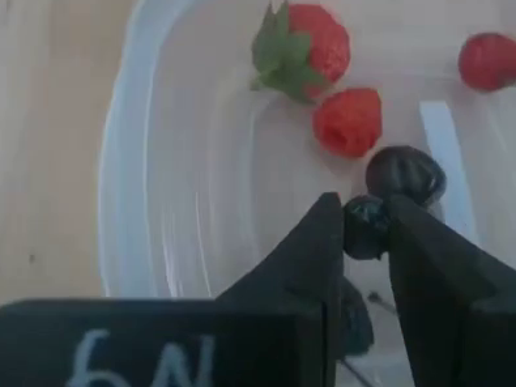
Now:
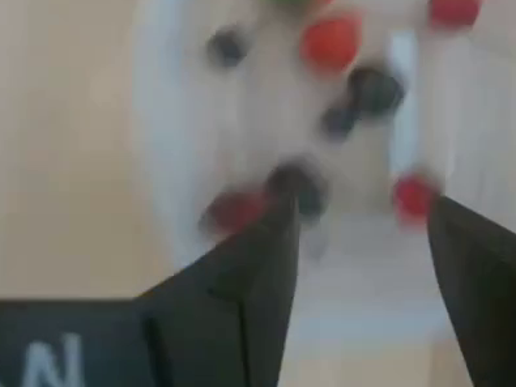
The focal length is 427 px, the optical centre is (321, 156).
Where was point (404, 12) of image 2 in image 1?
[431, 79]
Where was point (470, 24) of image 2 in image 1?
[515, 80]
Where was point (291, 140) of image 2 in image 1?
hidden
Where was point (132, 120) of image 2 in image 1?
[111, 252]
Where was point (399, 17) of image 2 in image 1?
[425, 86]
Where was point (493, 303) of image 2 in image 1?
on the gripper
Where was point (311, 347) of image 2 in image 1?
out of view
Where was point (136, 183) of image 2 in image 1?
hidden
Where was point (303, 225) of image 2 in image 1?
[341, 369]
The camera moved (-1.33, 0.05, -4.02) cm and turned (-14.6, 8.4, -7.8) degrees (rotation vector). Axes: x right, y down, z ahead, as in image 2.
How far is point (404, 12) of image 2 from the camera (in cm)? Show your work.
Same point in image 1: (431, 79)
Lens distortion: small
Corrected for the turn = (431, 79) rotated by (14.6, -8.4, 7.8) degrees = (389, -24)
Disparity in y = -24 - 12 = -36 px
Pixels from centre = -24 - 156 = -180 px
Depth = (focal length * move down - pixels from centre * move ahead) / disparity = (427 * 0.05 - (-180) * (-4.02)) / (-36) = (21.35 - 723.6) / (-36) = -702.25 / (-36) = 19.5 cm
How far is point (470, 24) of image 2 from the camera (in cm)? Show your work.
Same point in image 1: (515, 80)
Lens distortion: small
Corrected for the turn = (515, 80) rotated by (14.6, -8.4, 7.8) degrees = (470, -8)
Disparity in y = -8 - 24 = -32 px
Pixels from centre = -8 - 156 = -164 px
Depth = (focal length * move down - pixels from centre * move ahead) / disparity = (427 * 0.05 - (-164) * (-4.02)) / (-32) = (21.35 - 659.28) / (-32) = -637.93 / (-32) = 19.9 cm
